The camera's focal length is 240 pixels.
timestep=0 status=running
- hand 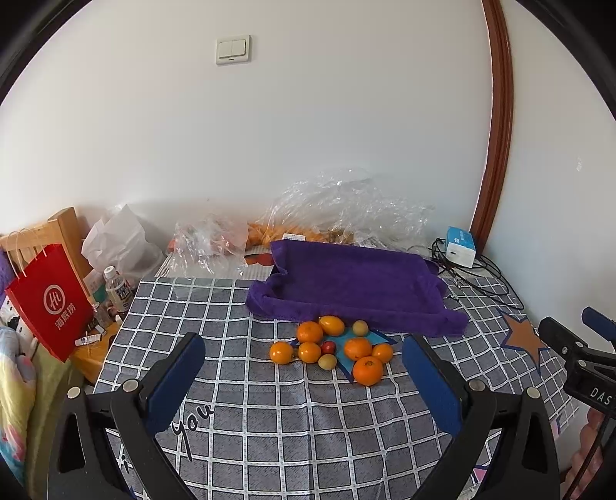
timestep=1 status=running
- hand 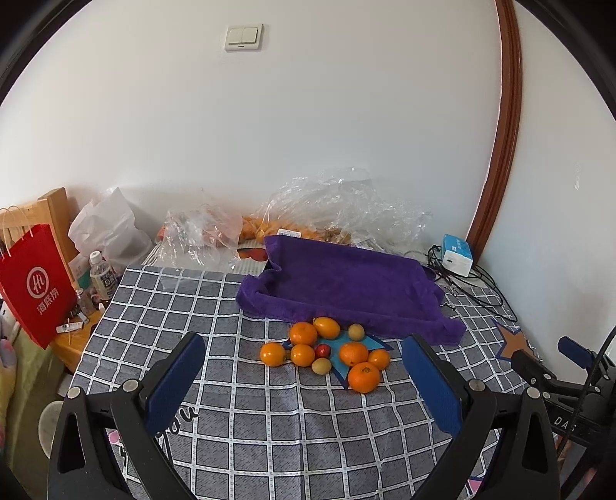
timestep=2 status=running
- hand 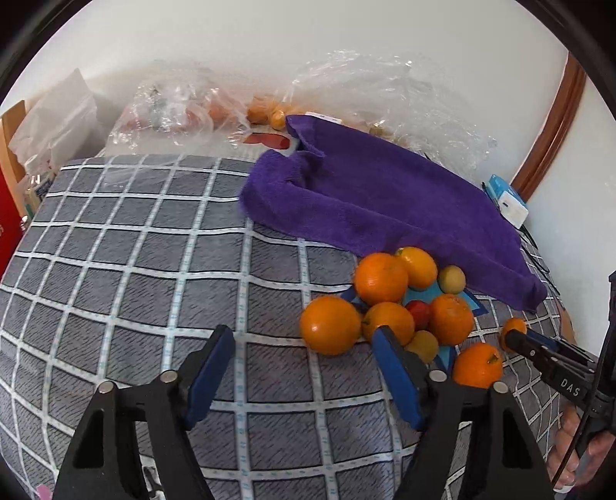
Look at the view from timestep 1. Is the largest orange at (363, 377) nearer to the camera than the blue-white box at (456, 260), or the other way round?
The largest orange.

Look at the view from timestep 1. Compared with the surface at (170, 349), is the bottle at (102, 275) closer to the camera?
No.

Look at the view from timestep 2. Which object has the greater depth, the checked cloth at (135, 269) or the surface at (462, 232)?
The surface at (462, 232).

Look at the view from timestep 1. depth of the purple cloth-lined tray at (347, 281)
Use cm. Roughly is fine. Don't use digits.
Forty-seven centimetres.

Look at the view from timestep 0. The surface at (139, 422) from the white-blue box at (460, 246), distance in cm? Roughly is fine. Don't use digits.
Sixty-nine centimetres.

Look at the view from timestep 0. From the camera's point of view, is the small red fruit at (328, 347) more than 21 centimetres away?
Yes.

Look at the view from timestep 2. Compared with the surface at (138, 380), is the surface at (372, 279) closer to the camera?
No.

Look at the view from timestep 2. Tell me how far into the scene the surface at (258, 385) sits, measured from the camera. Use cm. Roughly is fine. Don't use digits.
Eleven centimetres.

